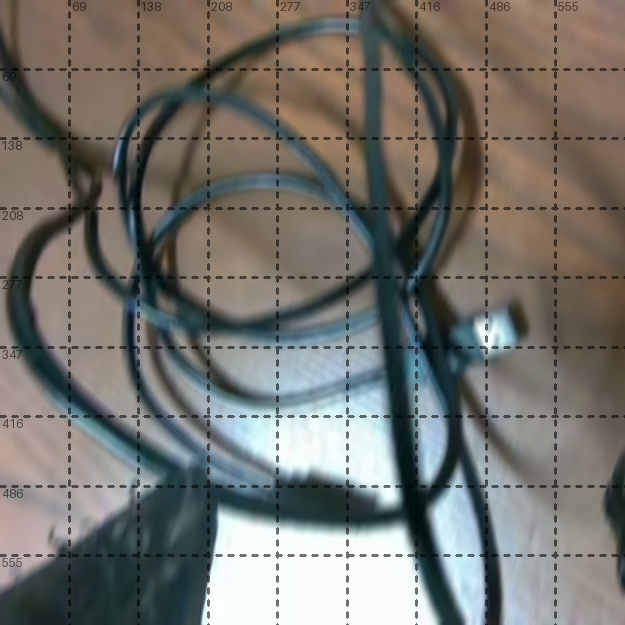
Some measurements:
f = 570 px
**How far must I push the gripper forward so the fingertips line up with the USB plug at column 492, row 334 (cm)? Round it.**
10 centimetres

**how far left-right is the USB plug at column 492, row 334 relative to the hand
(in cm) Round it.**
3 centimetres to the right

